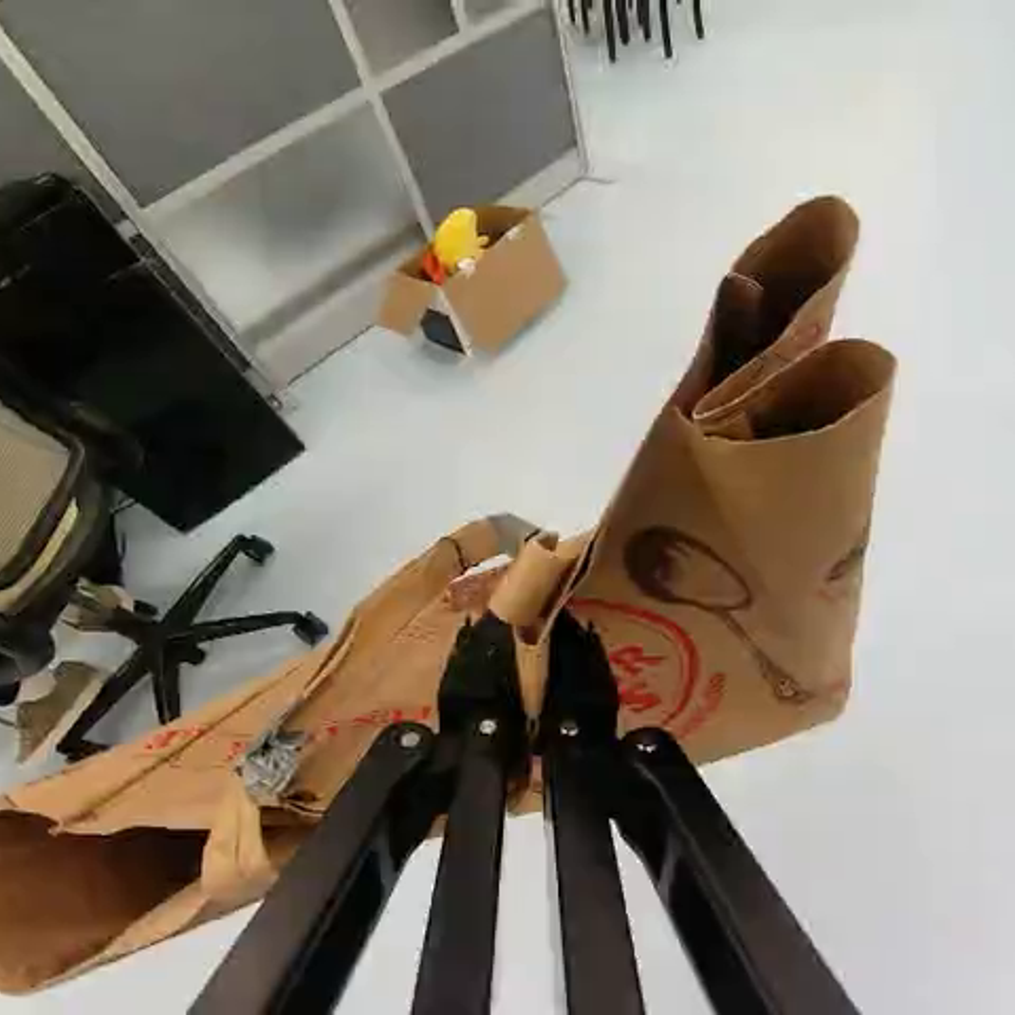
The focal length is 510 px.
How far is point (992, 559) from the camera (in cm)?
89.2
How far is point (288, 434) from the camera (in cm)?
163.9
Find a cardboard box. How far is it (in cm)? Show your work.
Pixel: (487, 305)
Edges: (419, 329), (544, 235)
Size in pixels = sqrt((544 - 419)**2 + (329 - 235)**2) = 156 px
Real size ~ 51.2 cm
Distance from the camera = focal length * real size / size in pixels = 510 * 51.2 / 156 = 167.4 cm
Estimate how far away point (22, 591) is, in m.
0.66
